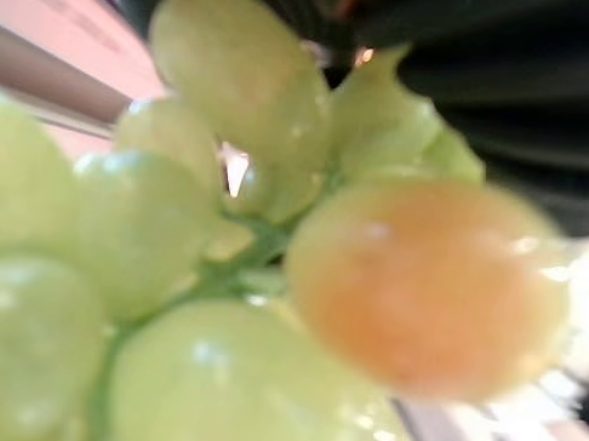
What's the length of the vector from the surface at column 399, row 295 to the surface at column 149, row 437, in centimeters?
Estimated: 3.5 cm.
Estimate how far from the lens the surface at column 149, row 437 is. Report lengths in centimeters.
4.5 cm, roughly.
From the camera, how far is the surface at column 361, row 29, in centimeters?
I'd say 6.7 cm.
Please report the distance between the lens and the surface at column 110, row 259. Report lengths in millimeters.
About 50 mm from the camera.
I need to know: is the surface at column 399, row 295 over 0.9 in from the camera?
Yes.
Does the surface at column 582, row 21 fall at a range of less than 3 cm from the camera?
No.
